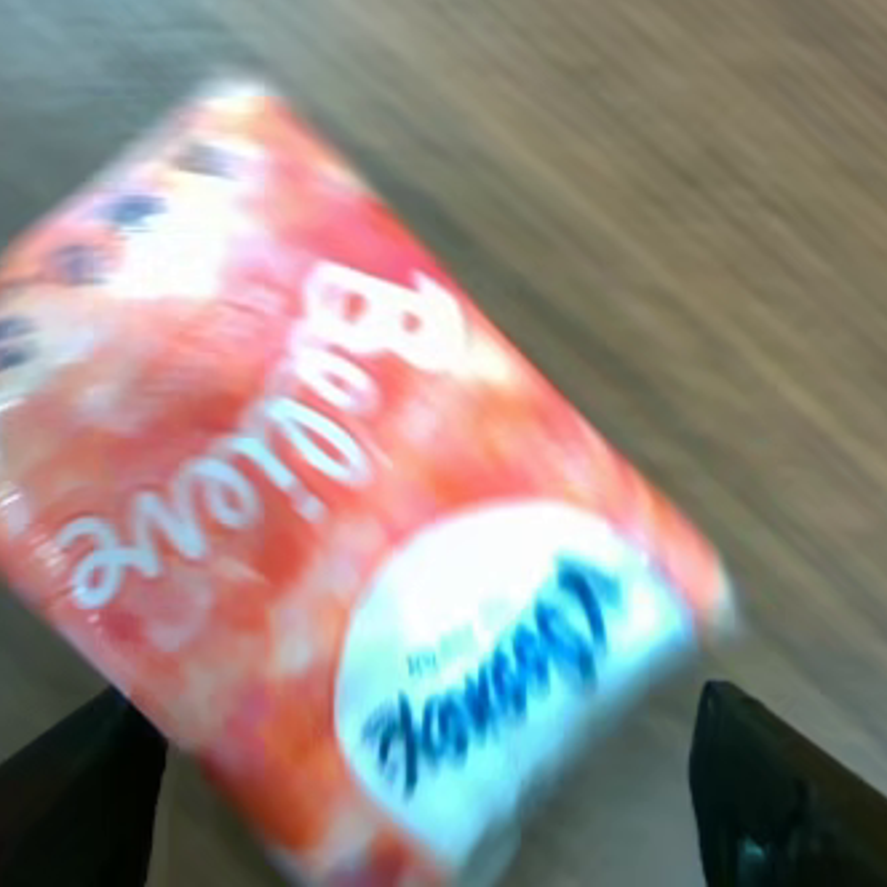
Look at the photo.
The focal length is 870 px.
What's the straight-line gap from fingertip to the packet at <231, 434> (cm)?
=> 4 cm.
